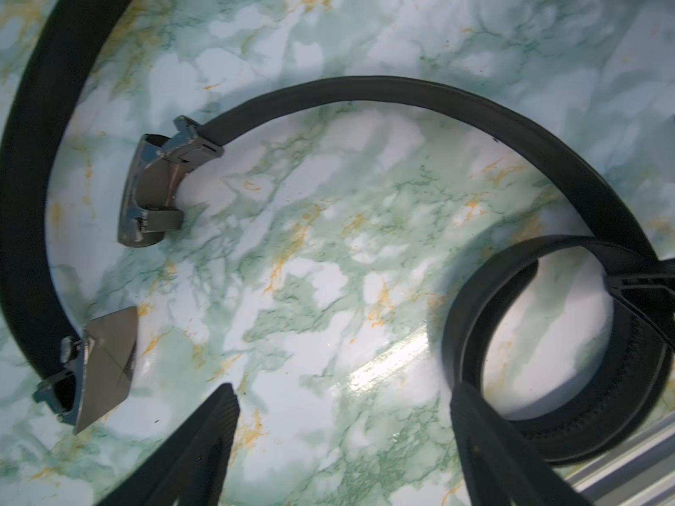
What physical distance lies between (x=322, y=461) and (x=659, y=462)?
10.89 inches

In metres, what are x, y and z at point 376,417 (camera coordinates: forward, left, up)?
(0.229, -0.031, -0.120)

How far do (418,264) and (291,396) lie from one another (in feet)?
0.450

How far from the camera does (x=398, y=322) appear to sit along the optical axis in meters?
0.220

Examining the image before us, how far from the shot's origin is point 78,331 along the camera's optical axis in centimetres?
21.6

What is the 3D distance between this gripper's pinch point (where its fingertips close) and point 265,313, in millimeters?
131

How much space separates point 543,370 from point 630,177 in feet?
0.501

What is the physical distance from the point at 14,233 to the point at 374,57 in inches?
10.80

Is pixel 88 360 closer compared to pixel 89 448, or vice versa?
pixel 88 360

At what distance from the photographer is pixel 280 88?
0.197 m

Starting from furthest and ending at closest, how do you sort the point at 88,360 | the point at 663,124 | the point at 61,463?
the point at 61,463, the point at 663,124, the point at 88,360

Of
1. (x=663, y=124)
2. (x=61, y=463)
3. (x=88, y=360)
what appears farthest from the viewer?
(x=61, y=463)

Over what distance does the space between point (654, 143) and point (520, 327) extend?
16.4cm

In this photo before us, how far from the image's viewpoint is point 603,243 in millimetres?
185

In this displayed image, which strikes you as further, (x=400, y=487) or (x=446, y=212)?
(x=400, y=487)

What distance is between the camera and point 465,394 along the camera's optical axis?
0.292 ft

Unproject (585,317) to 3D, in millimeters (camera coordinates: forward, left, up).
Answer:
(223, -194, -47)

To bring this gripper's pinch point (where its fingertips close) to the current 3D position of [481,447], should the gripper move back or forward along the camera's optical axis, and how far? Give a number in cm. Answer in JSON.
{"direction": "back", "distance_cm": 1.9}

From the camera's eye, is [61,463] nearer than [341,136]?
No

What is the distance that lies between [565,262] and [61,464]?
0.415m

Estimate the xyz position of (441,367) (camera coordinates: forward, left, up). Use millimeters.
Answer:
(225, -81, -83)

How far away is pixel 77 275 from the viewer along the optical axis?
21.1 cm

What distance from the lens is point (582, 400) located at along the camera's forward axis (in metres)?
0.225

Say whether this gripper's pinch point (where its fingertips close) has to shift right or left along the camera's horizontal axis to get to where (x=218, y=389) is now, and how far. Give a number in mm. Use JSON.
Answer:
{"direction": "left", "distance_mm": 37}

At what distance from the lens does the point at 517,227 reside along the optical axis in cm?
21.3

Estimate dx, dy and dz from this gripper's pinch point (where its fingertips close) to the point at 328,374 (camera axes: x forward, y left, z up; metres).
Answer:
(0.126, 0.007, -0.042)

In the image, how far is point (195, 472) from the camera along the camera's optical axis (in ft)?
0.254
